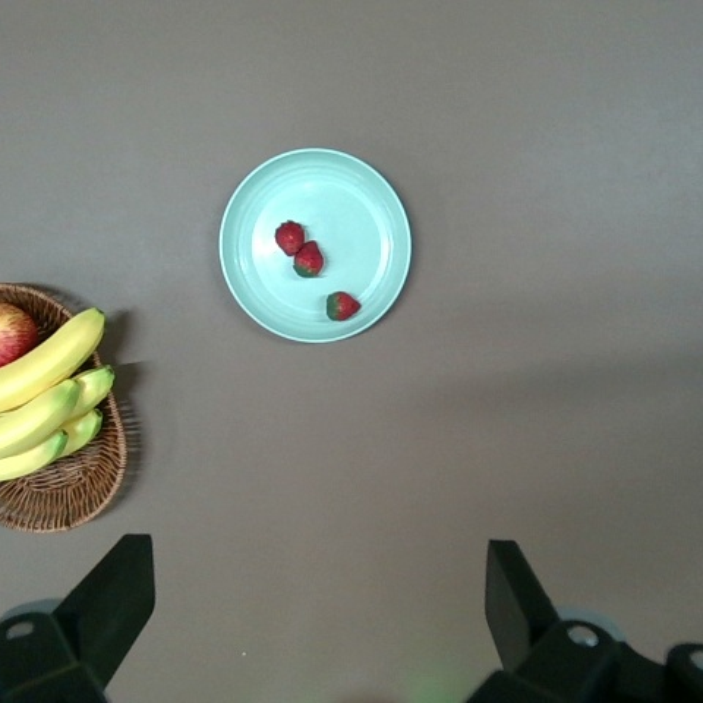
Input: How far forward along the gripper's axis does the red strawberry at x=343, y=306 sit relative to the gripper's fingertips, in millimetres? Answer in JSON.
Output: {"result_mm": 438}
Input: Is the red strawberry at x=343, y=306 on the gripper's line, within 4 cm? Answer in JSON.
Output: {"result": false}
